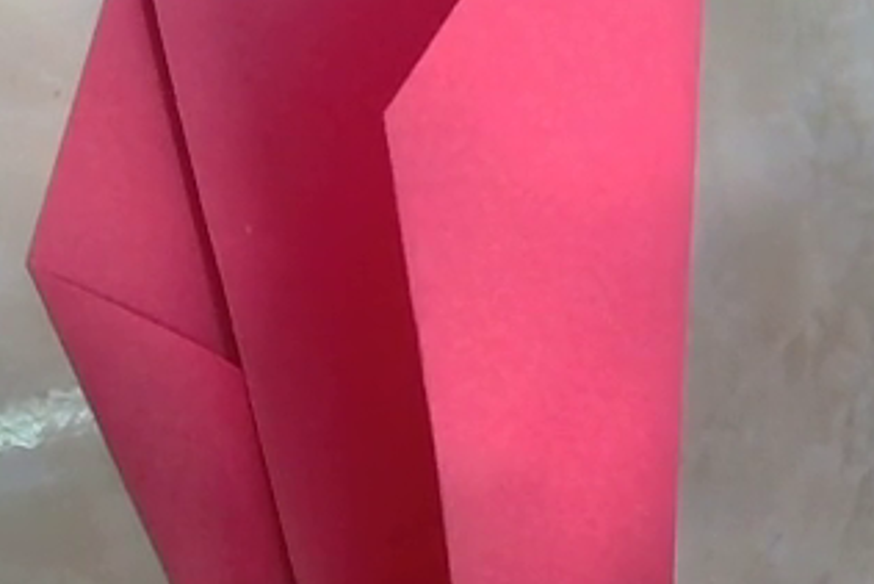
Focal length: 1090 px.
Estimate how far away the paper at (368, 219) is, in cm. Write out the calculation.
Real span ≈ 5.7 cm
Edges: (48, 203), (686, 235)
Span in the image = √((686 - 48)² + (235 - 203)²) = 639 px
Distance from the camera = focal length · real span / span in the image = 1090 · 5.7 / 639 = 9.7 cm
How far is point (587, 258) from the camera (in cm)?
9.8
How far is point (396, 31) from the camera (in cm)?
9.4
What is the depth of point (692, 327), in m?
0.156
